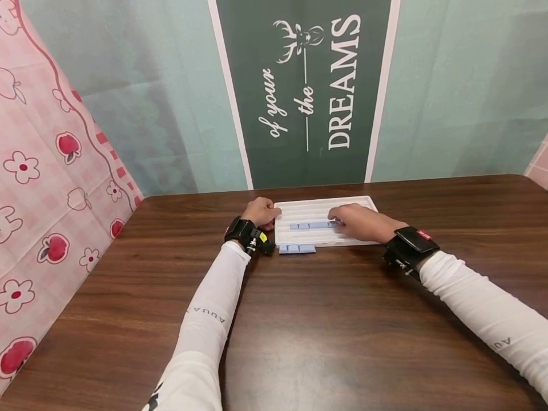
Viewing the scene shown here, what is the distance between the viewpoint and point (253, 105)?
60.7 centimetres

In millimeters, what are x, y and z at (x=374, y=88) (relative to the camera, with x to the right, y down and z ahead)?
(203, -267, 580)

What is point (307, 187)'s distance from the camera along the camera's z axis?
74.2cm

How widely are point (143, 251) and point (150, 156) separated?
291 mm

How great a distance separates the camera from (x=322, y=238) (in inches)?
22.54

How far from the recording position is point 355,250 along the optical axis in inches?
21.81

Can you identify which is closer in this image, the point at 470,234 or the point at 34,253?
the point at 34,253

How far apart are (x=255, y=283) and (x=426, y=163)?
53.4 cm

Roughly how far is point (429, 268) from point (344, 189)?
33.6 cm

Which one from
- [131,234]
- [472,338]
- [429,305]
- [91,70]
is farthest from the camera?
[131,234]

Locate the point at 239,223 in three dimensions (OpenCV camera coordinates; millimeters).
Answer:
(-69, 41, 522)

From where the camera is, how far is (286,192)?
2.387ft

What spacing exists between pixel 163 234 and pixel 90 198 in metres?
0.20

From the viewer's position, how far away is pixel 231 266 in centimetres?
46.0

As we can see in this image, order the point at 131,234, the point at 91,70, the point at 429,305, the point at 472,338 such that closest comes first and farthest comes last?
the point at 472,338
the point at 429,305
the point at 91,70
the point at 131,234

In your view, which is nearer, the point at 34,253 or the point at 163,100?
the point at 34,253

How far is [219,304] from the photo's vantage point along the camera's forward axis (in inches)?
16.02

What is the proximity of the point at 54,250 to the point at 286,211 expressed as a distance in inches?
19.91

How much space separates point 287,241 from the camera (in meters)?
0.57

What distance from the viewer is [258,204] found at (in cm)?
59.9

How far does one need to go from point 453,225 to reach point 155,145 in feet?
2.34

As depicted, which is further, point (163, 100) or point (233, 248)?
point (163, 100)

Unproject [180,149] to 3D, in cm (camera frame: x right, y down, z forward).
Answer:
(-24.9, -16.6, 67.9)
